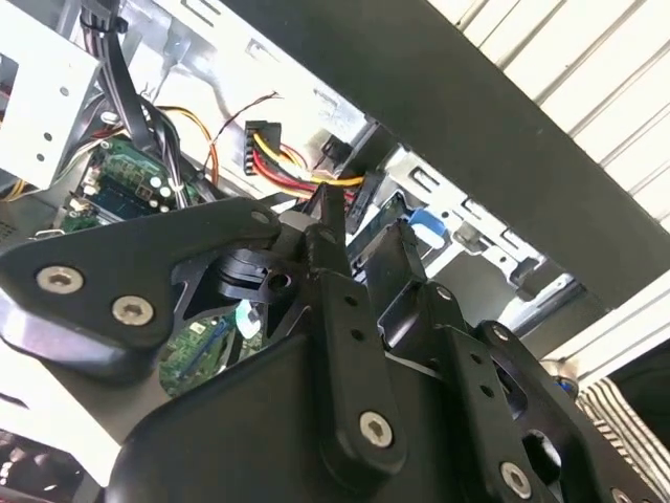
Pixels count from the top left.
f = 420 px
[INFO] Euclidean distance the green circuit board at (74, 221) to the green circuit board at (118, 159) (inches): 2.9
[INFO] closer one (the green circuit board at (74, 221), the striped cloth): green circuit board
